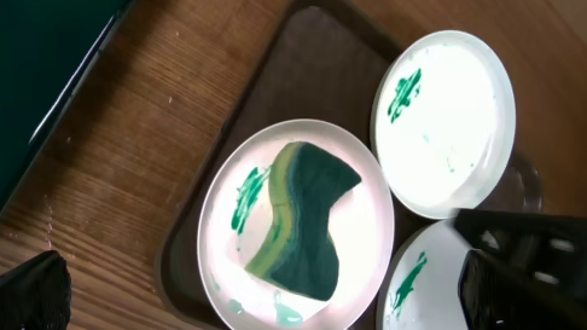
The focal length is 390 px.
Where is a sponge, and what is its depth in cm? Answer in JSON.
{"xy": [295, 261], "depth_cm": 29.1}
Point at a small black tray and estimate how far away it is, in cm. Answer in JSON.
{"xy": [330, 55], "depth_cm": 35.9}
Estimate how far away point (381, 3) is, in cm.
39.2
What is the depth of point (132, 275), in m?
0.276
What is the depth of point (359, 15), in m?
0.367
